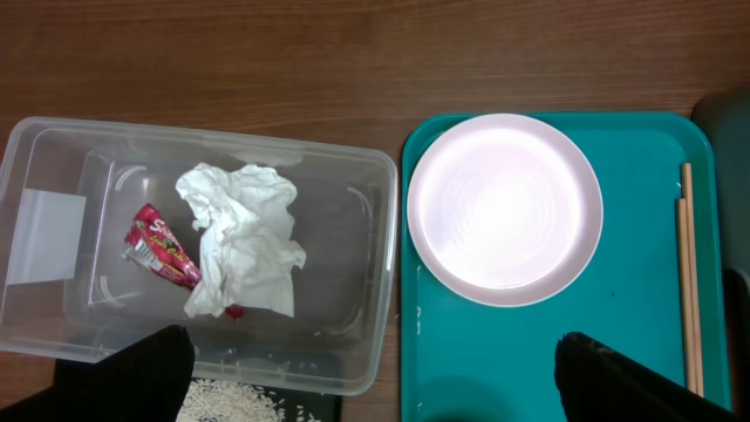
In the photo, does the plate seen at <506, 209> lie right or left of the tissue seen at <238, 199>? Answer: right
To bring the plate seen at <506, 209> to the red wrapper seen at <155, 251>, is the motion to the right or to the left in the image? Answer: left
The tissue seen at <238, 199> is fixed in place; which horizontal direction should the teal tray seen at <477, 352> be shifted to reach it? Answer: left
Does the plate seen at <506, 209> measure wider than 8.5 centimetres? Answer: yes
